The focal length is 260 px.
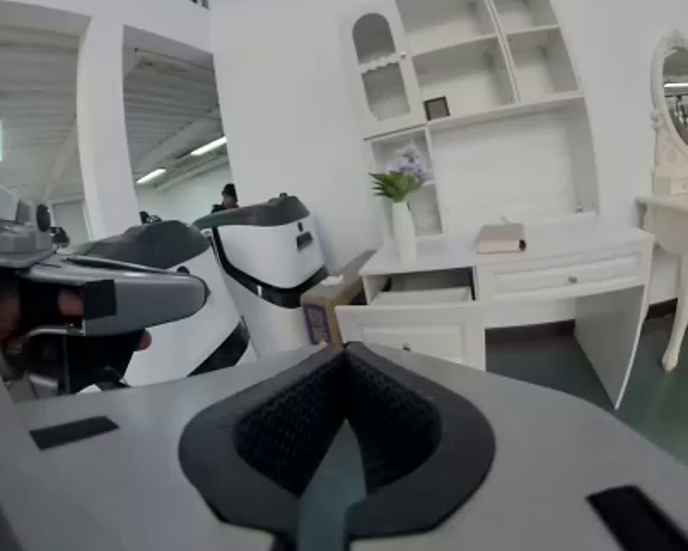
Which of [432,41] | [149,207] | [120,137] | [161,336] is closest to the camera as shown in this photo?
[161,336]

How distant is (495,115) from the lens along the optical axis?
2.889 ft

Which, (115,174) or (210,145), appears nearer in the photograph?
(115,174)

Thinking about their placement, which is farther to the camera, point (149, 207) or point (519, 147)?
point (149, 207)

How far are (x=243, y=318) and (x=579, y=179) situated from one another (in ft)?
5.50

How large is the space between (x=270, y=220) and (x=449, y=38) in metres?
1.26

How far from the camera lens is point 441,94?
1016 mm

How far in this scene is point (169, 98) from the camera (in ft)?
6.86

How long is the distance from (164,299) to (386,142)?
123.1 cm

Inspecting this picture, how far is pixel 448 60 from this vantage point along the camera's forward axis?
864 millimetres

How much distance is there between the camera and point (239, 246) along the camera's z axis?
1072 mm

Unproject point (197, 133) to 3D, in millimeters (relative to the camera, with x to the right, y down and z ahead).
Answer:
(-2291, -2044, 3248)

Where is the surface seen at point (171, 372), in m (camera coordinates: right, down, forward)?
(-0.468, 0.286, 0.651)

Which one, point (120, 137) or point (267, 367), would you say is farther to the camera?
point (120, 137)

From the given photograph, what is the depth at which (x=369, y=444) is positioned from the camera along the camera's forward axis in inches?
4.20

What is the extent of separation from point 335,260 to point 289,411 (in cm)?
150.8

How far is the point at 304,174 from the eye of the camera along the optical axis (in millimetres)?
1466

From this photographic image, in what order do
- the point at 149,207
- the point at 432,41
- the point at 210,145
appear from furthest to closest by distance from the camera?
the point at 149,207
the point at 210,145
the point at 432,41

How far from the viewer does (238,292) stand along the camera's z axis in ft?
3.69

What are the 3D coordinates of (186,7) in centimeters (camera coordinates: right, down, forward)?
(-122.9, -187.7, 109.0)

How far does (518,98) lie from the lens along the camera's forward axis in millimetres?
734

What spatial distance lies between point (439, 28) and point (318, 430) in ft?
5.09

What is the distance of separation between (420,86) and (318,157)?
0.70m
